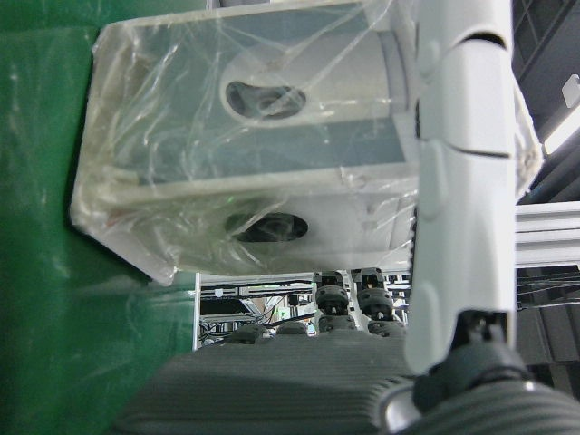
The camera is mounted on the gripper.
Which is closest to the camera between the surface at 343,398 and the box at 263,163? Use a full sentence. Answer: Of the box at 263,163 and the surface at 343,398, the one nearer the lens is the surface at 343,398.
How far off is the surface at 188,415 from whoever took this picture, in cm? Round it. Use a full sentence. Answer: Relative to the camera, the surface at 188,415 sits at a depth of 7 centimeters.
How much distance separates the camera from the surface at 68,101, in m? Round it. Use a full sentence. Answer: In camera coordinates, the surface at 68,101 has a depth of 0.14 meters.
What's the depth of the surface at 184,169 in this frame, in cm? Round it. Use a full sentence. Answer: The camera is separated from the surface at 184,169 by 13 centimeters.
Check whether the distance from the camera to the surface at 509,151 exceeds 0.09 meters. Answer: no
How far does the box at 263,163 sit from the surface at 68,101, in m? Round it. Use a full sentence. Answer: The straight-line distance between the surface at 68,101 and the box at 263,163 is 0.07 meters.
